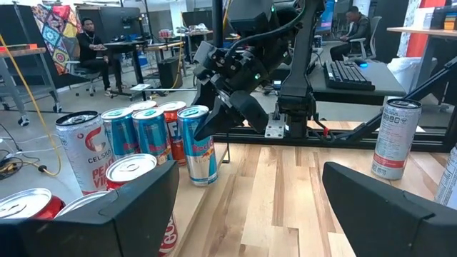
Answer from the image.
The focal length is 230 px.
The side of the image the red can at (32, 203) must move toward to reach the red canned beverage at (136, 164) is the right.
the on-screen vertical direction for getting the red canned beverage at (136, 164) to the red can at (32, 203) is down
